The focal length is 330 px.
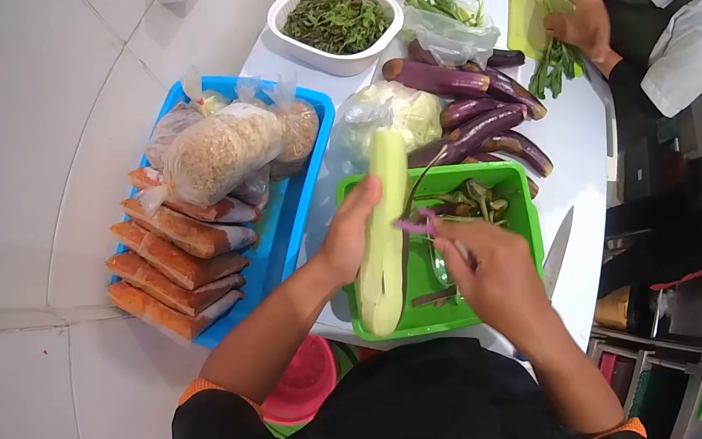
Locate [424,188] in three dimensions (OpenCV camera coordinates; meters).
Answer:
(0.118, -0.050, 0.526)

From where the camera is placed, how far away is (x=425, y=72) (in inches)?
21.29

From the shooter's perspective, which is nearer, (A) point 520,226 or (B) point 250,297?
(A) point 520,226

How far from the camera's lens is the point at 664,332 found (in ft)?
2.847

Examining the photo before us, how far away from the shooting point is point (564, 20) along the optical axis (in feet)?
1.802

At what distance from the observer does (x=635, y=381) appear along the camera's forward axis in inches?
33.12

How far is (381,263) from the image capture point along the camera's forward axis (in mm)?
352

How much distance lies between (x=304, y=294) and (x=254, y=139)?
0.193 meters

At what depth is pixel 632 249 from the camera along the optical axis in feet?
3.254

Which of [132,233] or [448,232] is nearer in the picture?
[448,232]

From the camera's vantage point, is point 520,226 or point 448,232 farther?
point 520,226

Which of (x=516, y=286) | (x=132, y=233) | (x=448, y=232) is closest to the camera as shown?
(x=516, y=286)

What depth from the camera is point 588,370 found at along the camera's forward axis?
0.249 meters

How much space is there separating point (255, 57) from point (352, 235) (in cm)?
52.0

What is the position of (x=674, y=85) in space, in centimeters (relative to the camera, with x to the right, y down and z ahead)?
(62.8, -27.5, 37.6)

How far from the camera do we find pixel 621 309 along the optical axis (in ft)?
3.473

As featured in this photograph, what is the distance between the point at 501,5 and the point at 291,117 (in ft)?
2.109

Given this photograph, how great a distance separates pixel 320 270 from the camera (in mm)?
357

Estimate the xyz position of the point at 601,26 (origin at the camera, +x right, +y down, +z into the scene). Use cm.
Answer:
(44.2, -36.4, 40.0)

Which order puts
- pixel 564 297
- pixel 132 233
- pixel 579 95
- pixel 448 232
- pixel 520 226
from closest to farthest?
1. pixel 448 232
2. pixel 132 233
3. pixel 520 226
4. pixel 564 297
5. pixel 579 95

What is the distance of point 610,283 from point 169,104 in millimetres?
1697

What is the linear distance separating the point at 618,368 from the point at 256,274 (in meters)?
1.545

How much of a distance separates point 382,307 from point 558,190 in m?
0.463
